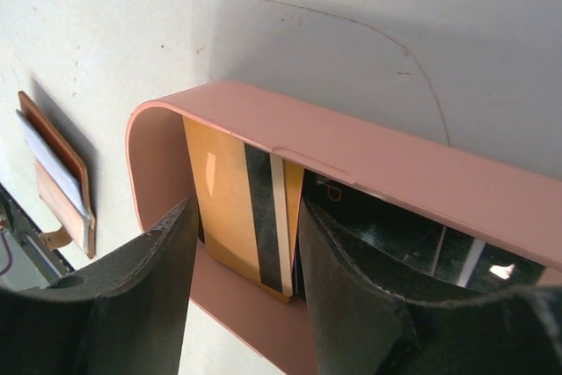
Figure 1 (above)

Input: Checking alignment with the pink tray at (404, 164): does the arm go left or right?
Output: Right.
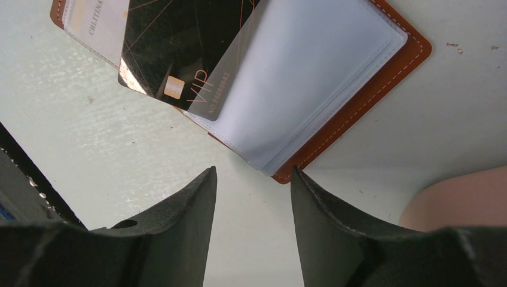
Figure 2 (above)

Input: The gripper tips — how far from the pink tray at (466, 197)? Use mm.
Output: 106 millimetres.
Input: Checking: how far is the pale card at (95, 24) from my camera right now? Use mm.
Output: 126 millimetres.
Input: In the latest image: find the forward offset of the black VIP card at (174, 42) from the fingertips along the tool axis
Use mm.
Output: 32 millimetres.
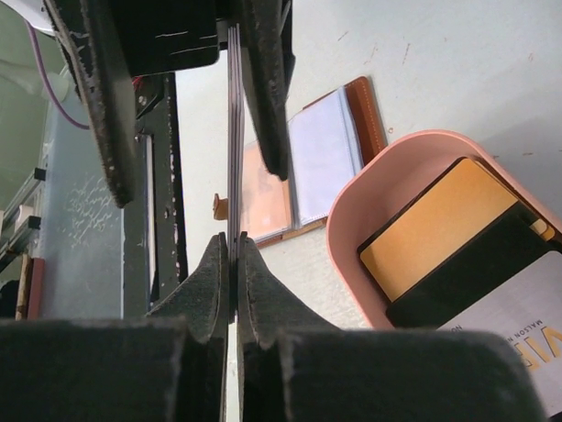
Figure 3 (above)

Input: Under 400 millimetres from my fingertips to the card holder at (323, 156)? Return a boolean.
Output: True
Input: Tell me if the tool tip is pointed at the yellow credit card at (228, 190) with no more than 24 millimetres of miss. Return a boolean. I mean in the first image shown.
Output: True
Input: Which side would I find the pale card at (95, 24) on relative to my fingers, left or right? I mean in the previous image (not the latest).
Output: Left.
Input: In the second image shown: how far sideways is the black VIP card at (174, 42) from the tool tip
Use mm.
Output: 37 millimetres to the left.
